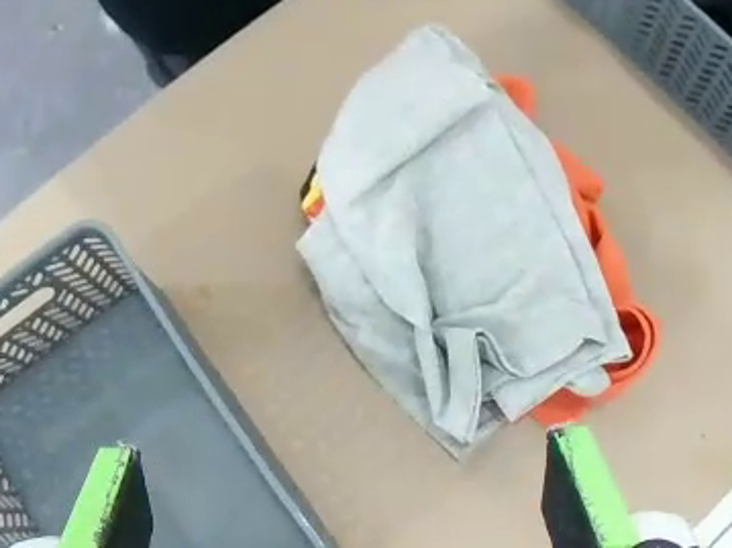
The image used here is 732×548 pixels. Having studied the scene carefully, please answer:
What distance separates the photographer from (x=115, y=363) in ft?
1.93

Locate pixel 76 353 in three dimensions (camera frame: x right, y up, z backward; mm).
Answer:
(-244, -70, -592)

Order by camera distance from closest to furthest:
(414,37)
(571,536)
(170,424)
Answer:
(571,536), (414,37), (170,424)

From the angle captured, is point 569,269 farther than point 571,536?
Yes

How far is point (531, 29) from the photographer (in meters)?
0.65

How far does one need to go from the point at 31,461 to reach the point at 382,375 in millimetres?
304

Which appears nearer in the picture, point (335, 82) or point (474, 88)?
point (474, 88)

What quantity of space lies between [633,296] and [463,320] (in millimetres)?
147

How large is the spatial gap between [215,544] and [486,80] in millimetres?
403

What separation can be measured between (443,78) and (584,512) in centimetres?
42.5

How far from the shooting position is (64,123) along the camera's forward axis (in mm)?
1680

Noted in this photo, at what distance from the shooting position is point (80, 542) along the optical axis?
4.23 inches

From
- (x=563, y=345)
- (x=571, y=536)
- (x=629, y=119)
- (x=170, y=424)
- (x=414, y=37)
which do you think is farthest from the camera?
(x=629, y=119)

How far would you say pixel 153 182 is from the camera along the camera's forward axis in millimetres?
636

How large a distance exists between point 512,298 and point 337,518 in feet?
0.70

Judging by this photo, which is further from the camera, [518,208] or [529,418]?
[529,418]

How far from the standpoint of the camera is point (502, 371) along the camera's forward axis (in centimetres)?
49.7

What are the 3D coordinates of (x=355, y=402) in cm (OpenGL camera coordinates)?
(-0.7, -10.0, -57.0)

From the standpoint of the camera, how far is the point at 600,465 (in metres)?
0.13

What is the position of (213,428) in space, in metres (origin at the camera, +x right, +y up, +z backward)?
(-0.120, -0.124, -0.570)

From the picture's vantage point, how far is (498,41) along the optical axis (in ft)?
2.12

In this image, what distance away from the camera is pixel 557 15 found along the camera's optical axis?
64.9 cm

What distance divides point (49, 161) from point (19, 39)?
417 mm
